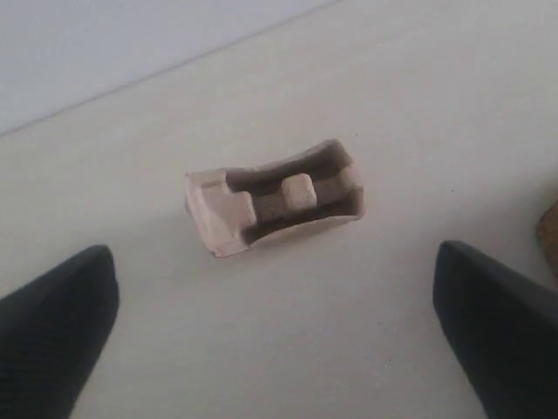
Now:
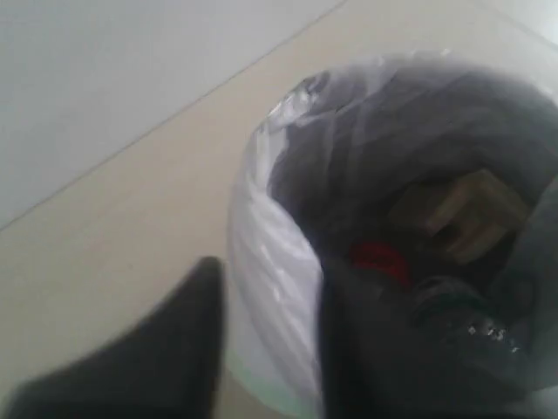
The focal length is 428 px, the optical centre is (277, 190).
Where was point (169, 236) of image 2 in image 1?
[399, 127]
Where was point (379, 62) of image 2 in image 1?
out of view
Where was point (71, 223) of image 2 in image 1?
[286, 74]
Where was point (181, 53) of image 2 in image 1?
out of view
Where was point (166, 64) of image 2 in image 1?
out of view
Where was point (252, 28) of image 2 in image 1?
out of view
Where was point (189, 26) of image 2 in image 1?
out of view
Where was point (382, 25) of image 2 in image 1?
out of view
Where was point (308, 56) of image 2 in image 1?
out of view
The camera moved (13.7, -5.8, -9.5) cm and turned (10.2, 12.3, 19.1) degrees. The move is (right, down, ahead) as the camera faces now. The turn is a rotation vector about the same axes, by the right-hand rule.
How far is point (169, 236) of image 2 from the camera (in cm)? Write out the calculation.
Match in image 1: (399, 127)
Lens distortion: small
Corrected for the turn = (399, 127) rotated by (-10.2, -12.3, -19.1) degrees = (291, 184)
Parallax in x = 291 - 169 = 122 px
Pixels from centre = 291 - 277 = 14 px
Depth = (focal length * move right - pixels from centre * move ahead) / parallax = (428 * 13.7 - 14 * (-9.5)) / 122 = (5863.6 - (-133)) / 122 = 5996.6 / 122 = 49.2 cm
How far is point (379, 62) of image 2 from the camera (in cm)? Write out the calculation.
Match in image 1: out of view, so can't triangulate
Estimated depth ≈ 30.4 cm
